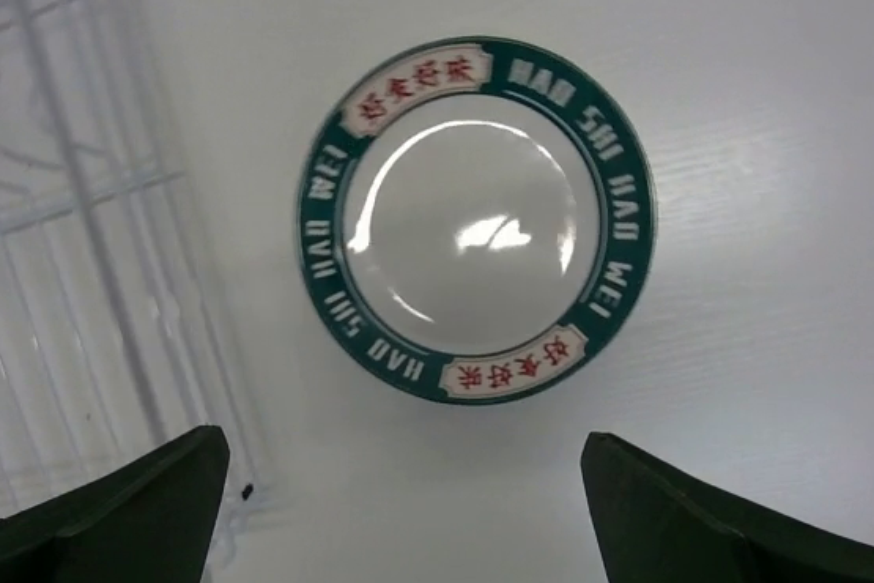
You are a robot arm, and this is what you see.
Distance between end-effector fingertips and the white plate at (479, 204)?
about 19.9 centimeters
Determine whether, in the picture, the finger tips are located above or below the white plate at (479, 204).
below
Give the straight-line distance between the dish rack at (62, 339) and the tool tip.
about 32.7 centimeters
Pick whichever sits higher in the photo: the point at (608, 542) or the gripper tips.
the gripper tips
